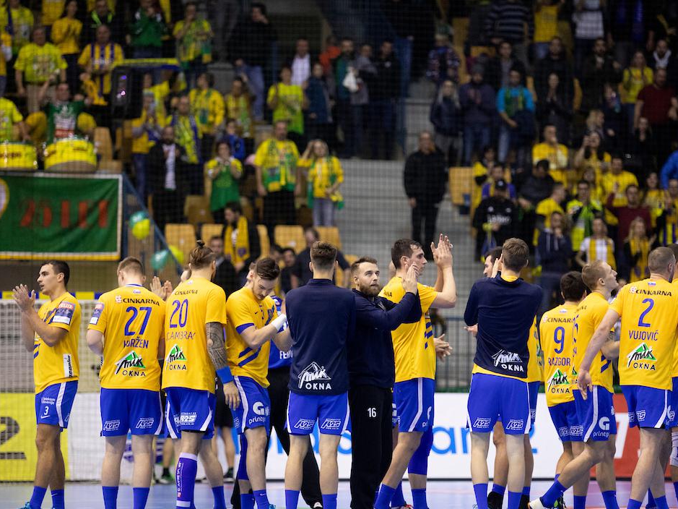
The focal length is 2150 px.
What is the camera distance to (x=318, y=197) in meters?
37.9

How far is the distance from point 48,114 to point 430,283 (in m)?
7.49

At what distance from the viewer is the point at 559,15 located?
1766 inches

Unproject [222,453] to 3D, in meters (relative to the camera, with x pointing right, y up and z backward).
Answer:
(-1.61, -2.75, -29.74)

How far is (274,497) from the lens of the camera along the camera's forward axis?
24.7 metres

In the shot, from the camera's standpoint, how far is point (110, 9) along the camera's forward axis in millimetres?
41282

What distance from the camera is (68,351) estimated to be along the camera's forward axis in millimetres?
19085

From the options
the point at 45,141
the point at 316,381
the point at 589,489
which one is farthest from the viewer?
the point at 45,141

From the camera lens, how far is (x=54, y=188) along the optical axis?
1322 inches

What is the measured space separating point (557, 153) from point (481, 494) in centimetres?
2252

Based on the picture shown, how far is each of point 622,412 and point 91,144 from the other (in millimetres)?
10097

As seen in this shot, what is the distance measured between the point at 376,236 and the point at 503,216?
4079 millimetres

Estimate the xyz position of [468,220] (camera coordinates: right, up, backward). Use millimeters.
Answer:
(2473, 639, -40843)

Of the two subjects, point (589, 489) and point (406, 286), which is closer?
point (406, 286)

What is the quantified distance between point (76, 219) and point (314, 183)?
5599 millimetres

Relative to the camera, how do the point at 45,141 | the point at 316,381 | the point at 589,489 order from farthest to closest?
the point at 45,141
the point at 589,489
the point at 316,381

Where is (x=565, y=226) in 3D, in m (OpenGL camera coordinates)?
(3.77, 0.46, -35.76)

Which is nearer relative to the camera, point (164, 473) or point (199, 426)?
point (199, 426)

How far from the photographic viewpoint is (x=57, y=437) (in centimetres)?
1902

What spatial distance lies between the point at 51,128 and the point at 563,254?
889 centimetres

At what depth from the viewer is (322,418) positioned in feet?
56.2

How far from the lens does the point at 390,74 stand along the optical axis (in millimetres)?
41502

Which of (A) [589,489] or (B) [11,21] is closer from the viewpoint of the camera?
(A) [589,489]
